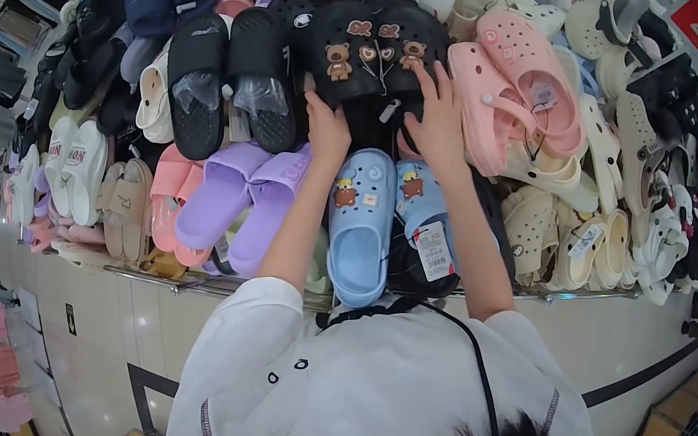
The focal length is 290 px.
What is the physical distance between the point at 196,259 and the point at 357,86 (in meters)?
0.446

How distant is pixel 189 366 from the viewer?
236mm

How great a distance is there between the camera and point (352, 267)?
0.457 meters

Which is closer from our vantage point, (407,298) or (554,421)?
(554,421)

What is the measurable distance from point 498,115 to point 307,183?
31.9cm

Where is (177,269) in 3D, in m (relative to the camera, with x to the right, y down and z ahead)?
(-0.450, 0.135, 0.664)

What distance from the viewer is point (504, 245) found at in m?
0.462

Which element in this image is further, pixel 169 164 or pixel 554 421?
pixel 169 164

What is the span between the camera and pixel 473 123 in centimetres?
35.5

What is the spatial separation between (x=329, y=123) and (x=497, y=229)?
329 mm

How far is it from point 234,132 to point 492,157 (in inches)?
16.83

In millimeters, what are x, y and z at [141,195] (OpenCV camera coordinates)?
(-460, -55, 527)

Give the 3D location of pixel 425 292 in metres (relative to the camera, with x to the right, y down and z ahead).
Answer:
(0.138, 0.130, 0.495)

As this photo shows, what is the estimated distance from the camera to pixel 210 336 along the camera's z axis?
0.262 metres

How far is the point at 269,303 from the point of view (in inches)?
11.91

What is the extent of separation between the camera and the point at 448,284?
0.468 m

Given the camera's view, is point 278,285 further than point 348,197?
No

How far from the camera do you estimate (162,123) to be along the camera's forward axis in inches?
18.18

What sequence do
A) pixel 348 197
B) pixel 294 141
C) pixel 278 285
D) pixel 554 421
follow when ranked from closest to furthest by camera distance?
1. pixel 554 421
2. pixel 278 285
3. pixel 348 197
4. pixel 294 141

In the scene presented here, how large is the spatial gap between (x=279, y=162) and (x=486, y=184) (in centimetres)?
35.7

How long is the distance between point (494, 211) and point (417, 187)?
6.03 inches

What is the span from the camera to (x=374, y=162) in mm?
430

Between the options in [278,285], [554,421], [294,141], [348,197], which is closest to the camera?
[554,421]
